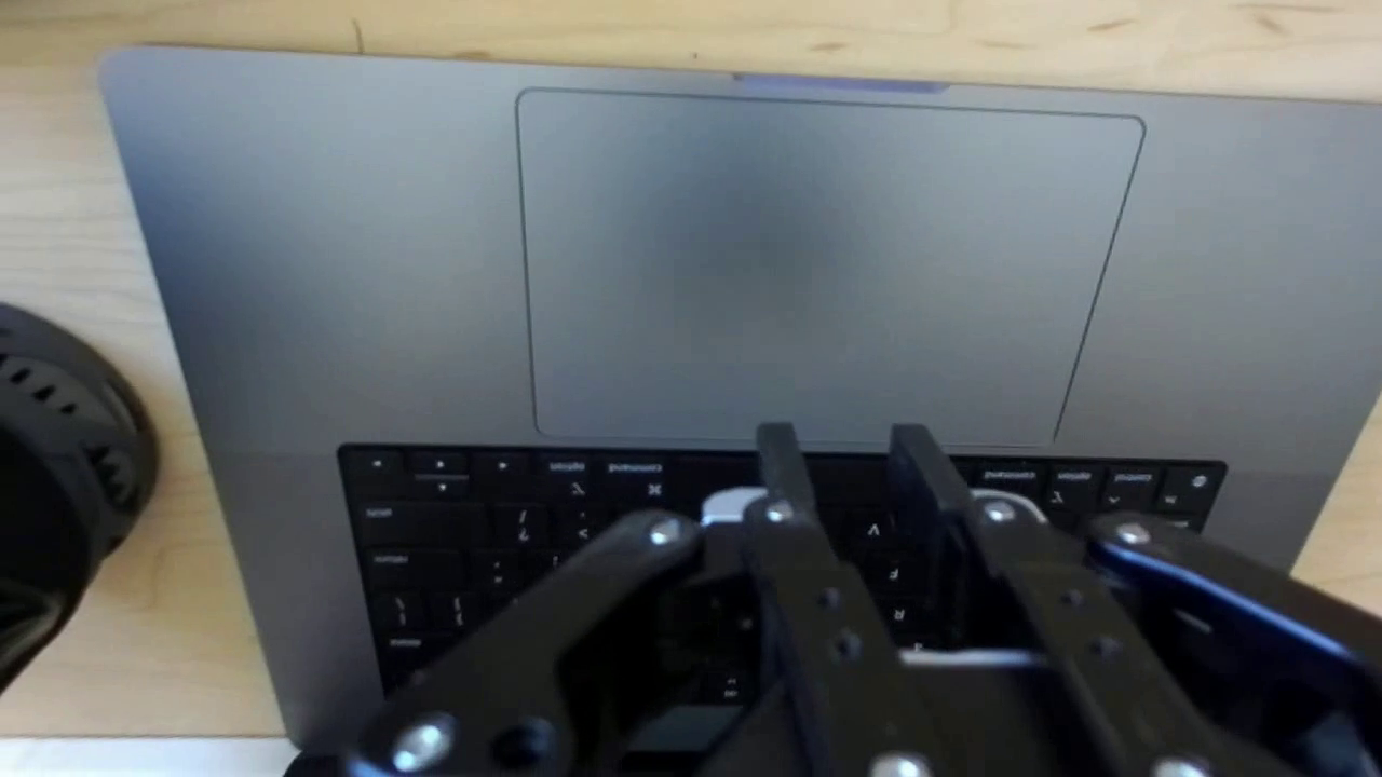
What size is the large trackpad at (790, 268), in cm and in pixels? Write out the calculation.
Real size ≈ 15.9 cm
Endpoints: (528, 263), (1099, 275)
Size in the image = √((1099 − 528)² + (275 − 263)²) = 571 px
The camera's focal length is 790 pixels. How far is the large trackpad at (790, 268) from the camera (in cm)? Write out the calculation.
Distance from the camera = focal length × real size / size in the image = 790 × 15.9 / 571 = 22.0 cm
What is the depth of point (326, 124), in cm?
19.5
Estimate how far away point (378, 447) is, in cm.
24.0
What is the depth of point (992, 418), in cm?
24.4
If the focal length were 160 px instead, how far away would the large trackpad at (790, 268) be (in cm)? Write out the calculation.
Distance from the camera = focal length × real size / size in the image = 160 × 15.9 / 571 = 4.5 cm
